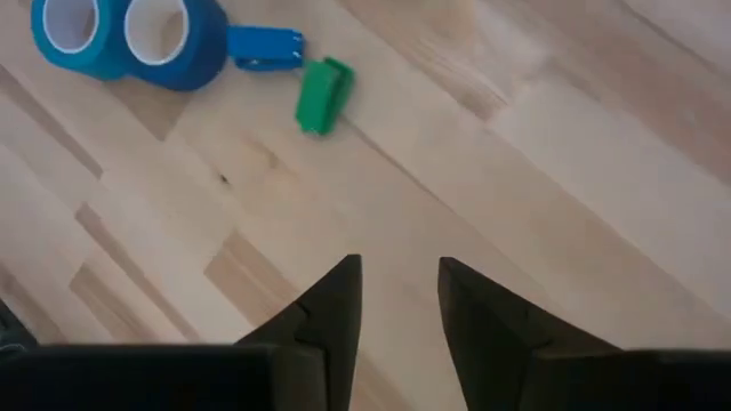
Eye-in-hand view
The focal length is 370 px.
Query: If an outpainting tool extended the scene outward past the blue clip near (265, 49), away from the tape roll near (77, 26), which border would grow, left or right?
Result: right
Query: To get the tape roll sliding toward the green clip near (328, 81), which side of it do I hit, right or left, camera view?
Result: left
